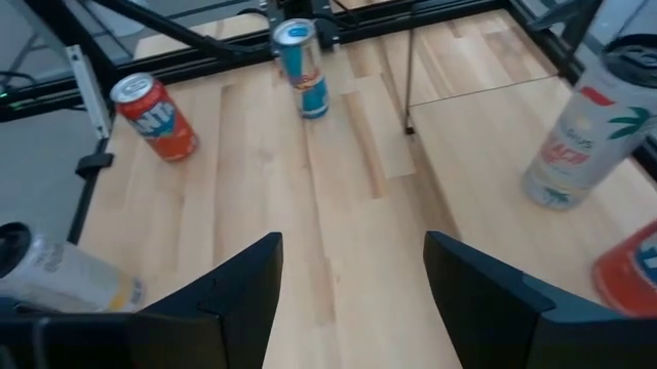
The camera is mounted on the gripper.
1. Suppose the silver lid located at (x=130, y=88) gets bumped leftward in the photo. Does that move it toward the centre?
no
2. Suppose the picture were reflected as in a mirror. Where would the gripper sit relative to the silver lid, right or left?
left
